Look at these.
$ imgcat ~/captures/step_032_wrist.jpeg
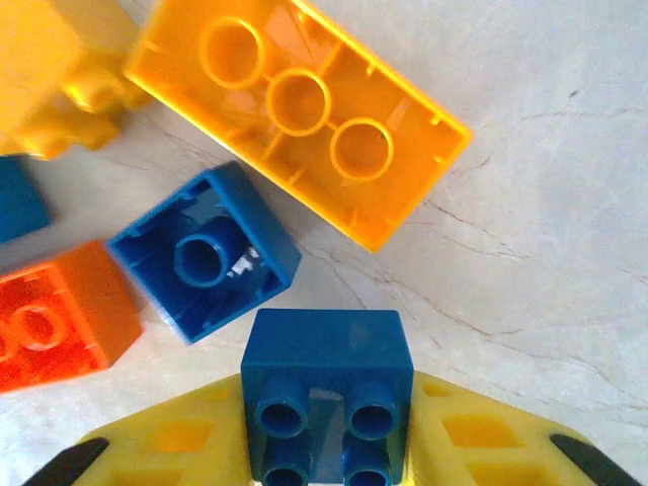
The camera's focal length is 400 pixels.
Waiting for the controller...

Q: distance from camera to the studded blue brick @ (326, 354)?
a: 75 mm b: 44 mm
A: a
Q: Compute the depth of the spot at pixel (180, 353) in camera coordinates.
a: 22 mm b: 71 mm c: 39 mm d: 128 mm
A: d
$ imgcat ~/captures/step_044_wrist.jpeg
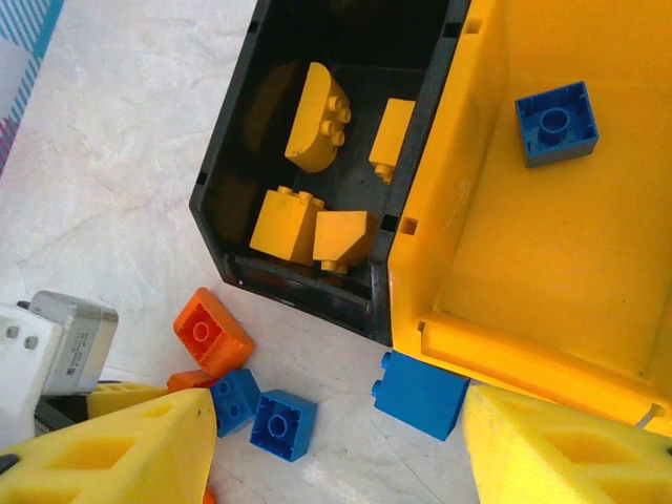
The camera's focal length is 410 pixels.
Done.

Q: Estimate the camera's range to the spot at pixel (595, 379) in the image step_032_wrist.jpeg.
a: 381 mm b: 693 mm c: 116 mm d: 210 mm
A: c
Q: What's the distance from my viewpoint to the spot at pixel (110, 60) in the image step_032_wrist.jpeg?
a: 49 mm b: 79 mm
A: b
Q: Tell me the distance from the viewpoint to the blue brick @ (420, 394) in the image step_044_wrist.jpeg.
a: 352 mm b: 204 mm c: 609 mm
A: b
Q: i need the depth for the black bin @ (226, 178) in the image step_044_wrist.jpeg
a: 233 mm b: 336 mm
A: a
